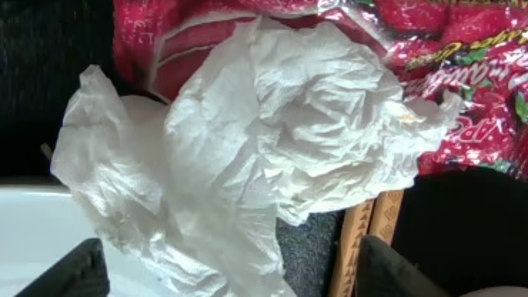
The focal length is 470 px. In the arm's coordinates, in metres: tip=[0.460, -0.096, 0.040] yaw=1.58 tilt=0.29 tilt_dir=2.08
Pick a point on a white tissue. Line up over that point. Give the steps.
White tissue: pixel (288, 134)
Spot straight below the gripper: (230, 262)
Offset right in the picture: about 0.019 m
Offset up in the picture: about 0.018 m
Picture right, in the arm's axes = (cos(yaw), sin(yaw)) = (cos(1.58), sin(1.58)) = (-0.009, 1.000)
Picture up, in the arm's axes = (-sin(yaw), cos(yaw)) = (-1.000, -0.009)
Move = offset right * picture right + offset up * picture up = 0.019 * (-0.009, 1.000) + 0.018 * (-1.000, -0.009) = (-0.018, 0.019) m
New position = tip + move = (0.460, -0.096) + (-0.018, 0.019) = (0.442, -0.077) m
Length of the move = sqrt((-0.018)^2 + 0.019^2) = 0.026 m
Lined up already (within 0.02 m)? 0.026 >= 0.02, so no
